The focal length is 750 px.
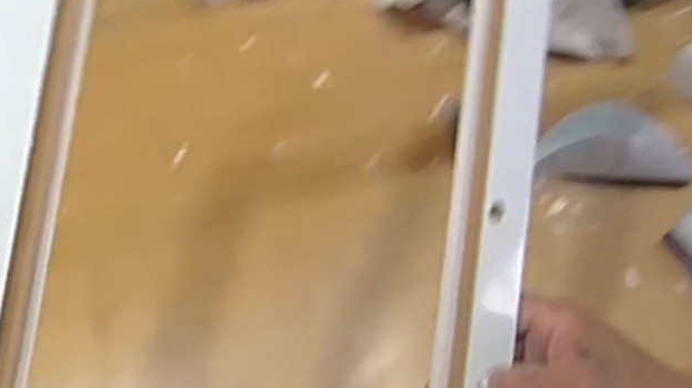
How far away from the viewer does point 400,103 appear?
577mm

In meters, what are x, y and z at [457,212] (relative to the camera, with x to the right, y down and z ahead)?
(0.055, 0.009, 0.368)

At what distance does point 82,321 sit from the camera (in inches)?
20.92

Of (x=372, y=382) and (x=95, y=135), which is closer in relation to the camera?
(x=372, y=382)

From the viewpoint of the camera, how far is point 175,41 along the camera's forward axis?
0.623 metres

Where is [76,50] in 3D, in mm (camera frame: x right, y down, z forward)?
(-102, -55, 295)

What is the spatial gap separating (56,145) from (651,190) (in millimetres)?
417

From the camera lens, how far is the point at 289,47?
0.624 meters

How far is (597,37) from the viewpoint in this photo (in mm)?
584

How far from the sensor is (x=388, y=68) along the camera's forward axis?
596 millimetres

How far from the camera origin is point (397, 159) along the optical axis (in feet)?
1.843

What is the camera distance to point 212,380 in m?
0.517

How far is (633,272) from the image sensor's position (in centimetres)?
52.3

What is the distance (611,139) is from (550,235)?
83mm

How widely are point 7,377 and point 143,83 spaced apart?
1.140 ft

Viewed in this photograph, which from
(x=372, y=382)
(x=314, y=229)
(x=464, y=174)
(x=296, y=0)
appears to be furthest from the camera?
(x=296, y=0)

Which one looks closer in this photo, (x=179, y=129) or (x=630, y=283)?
(x=630, y=283)

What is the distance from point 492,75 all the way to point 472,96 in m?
0.015

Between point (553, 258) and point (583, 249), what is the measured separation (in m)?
0.023

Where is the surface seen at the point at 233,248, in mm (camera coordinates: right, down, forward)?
(-79, 38, 561)

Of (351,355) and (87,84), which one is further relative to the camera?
(87,84)

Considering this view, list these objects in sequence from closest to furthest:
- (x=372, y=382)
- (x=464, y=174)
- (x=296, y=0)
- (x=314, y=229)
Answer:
(x=464, y=174) → (x=372, y=382) → (x=314, y=229) → (x=296, y=0)

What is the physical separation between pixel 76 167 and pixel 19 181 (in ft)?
0.958
